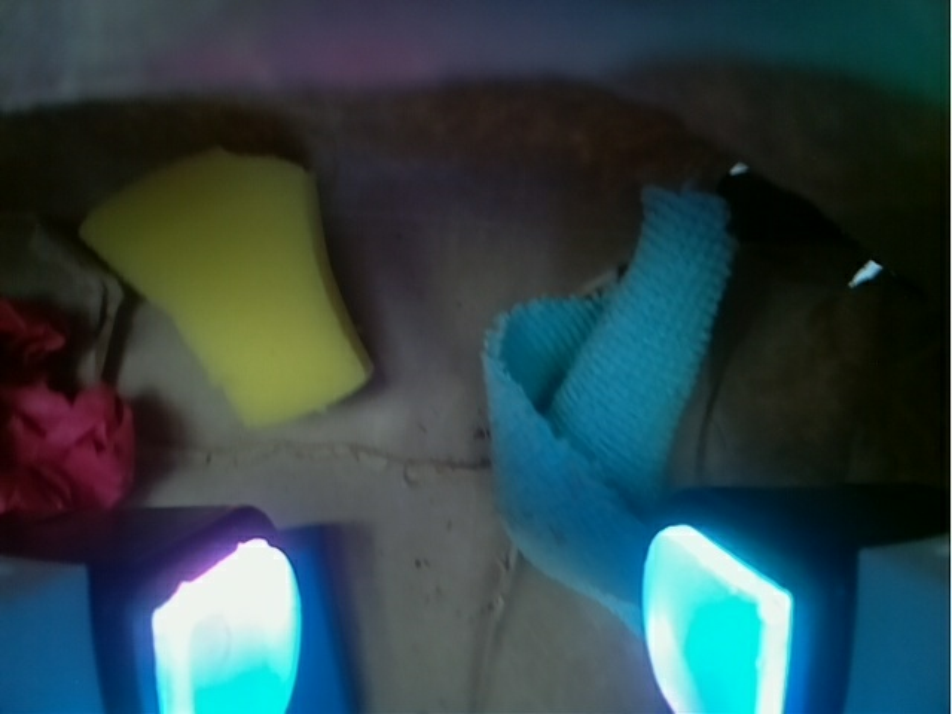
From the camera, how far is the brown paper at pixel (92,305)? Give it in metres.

Around 0.108 m.

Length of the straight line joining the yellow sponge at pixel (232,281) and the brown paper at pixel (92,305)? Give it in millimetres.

Around 42 mm.

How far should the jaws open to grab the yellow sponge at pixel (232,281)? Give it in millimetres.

Around 37 mm.

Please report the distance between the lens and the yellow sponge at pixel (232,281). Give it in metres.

Around 0.094 m.

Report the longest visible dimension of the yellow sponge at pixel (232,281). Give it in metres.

Around 0.057 m.

